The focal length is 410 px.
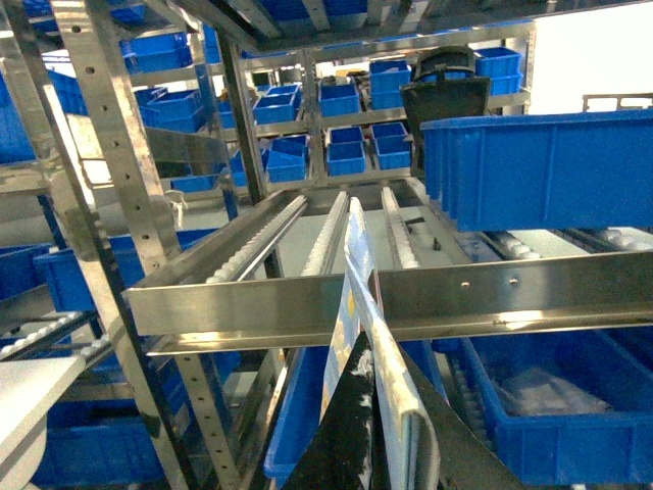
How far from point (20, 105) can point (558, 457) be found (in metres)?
1.125

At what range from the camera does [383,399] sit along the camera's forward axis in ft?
0.262

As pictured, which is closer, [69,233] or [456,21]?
[69,233]

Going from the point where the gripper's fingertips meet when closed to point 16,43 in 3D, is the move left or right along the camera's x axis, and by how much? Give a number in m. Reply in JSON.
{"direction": "left", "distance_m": 0.434}

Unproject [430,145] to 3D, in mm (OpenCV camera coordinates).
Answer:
(178, -215, 805)

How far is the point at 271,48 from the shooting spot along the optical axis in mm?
1184

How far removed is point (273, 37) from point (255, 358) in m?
1.063

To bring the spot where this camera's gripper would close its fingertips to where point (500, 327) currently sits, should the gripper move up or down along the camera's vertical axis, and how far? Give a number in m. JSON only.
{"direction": "down", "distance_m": 0.072}

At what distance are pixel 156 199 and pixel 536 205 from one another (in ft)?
2.004

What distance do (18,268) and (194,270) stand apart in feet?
3.438

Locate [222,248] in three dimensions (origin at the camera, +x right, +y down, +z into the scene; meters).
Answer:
(-0.238, -0.014, 0.850)

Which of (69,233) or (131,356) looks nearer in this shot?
(69,233)

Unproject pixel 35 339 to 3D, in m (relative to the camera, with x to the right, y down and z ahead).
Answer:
(-0.768, 0.213, 1.032)

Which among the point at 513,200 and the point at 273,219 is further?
the point at 273,219

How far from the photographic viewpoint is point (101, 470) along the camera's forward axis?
1047 millimetres

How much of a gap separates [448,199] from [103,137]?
54.8 centimetres

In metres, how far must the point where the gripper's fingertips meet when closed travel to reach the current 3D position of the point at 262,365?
1.414

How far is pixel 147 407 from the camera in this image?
0.807 meters

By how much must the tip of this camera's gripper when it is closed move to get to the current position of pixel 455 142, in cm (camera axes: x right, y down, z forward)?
(17.0, -19.6, 52.9)

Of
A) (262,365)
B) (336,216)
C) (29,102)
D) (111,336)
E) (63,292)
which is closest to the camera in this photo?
(29,102)

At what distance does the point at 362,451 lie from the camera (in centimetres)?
6.3

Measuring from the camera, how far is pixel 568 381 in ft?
3.645

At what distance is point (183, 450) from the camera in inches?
34.12

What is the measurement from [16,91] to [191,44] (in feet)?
2.185

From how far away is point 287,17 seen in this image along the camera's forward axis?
3.493 feet

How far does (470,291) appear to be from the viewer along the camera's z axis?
54.3 centimetres

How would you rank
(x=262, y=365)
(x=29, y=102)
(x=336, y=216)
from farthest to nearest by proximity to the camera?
(x=262, y=365), (x=336, y=216), (x=29, y=102)
